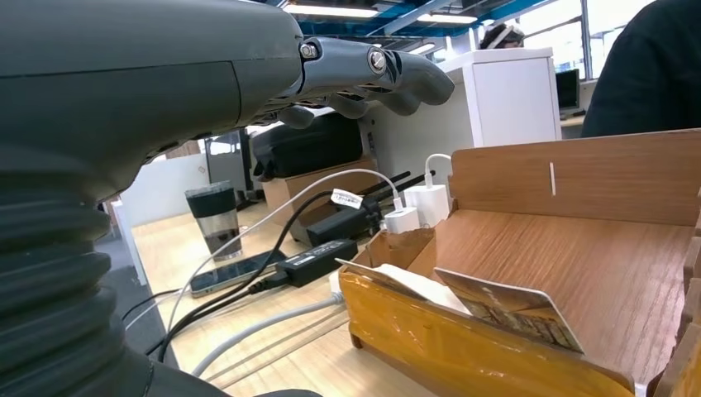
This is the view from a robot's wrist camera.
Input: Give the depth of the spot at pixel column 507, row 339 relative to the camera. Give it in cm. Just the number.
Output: 16.1
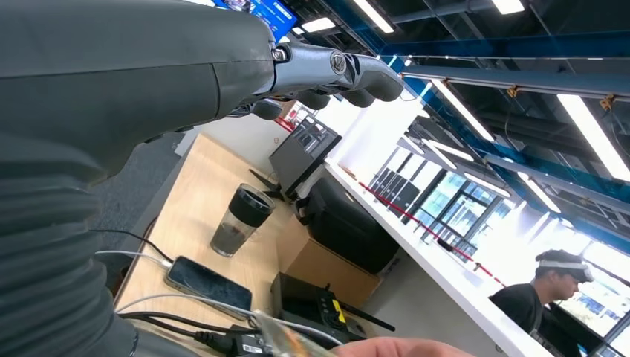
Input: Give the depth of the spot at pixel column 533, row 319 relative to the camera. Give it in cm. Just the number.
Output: 145.0
